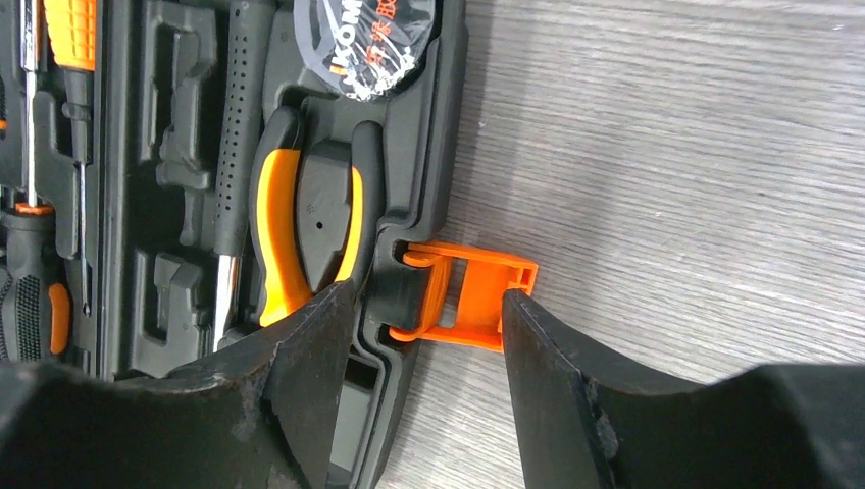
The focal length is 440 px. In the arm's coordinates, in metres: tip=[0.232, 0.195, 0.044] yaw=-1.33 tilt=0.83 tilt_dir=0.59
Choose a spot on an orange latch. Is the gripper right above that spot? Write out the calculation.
Orange latch: at (500, 272)
Spot straight below the gripper: (436, 290)
Gap right in the picture ≈ 0.020 m
Gap up in the picture ≈ 0.005 m
Picture right, in the arm's axes = (cos(yaw), sin(yaw)) = (cos(-1.33), sin(-1.33)) = (0.238, -0.971)
Picture up, in the arm's axes = (-sin(yaw), cos(yaw)) = (0.971, 0.238)
Move = gap right * picture right + gap up * picture up = 0.020 * (0.238, -0.971) + 0.005 * (0.971, 0.238) = (0.010, -0.018) m
Goal = tip + move = (0.232, 0.195) + (0.010, -0.018) = (0.242, 0.177) m
Distance to move = sqrt(0.010^2 + (-0.018)^2) = 0.021 m
Lined up (within 0.02 m)? 0.021 >= 0.02, so no
